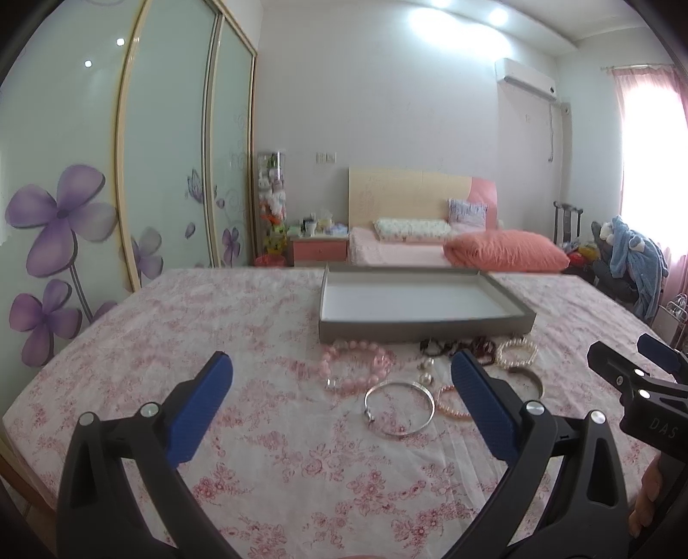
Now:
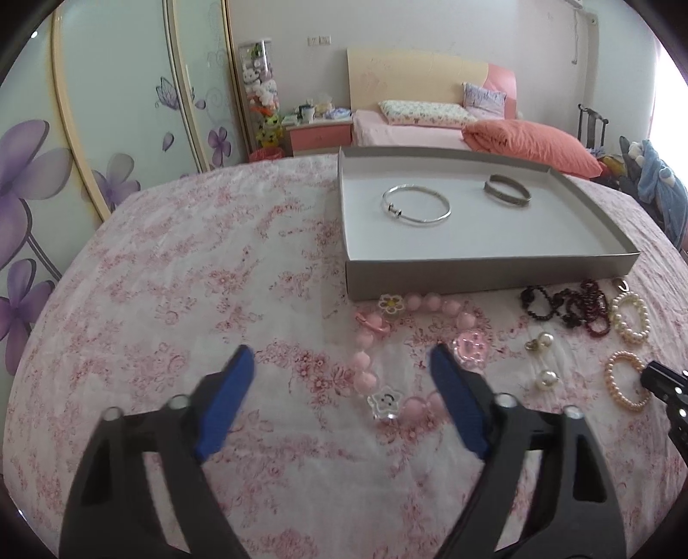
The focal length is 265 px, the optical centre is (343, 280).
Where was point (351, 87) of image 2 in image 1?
[350, 205]
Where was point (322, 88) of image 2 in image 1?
[325, 203]
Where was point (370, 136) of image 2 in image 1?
[362, 253]
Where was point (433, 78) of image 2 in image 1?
[422, 196]
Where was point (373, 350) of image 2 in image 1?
[330, 362]
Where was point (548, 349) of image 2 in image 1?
[431, 368]
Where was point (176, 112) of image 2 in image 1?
[200, 205]
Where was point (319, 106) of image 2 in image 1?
[320, 221]
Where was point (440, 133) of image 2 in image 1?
[424, 250]
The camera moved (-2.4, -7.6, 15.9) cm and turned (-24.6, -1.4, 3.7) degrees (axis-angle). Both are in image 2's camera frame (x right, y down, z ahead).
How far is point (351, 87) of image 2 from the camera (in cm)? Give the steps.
Same point in image 1: (350, 205)
Lens distortion: too large to triangulate
Depth ≈ 161.3 cm
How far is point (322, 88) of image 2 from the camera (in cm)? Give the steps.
Same point in image 1: (325, 203)
Lens distortion: too large to triangulate
Depth ≈ 167.0 cm
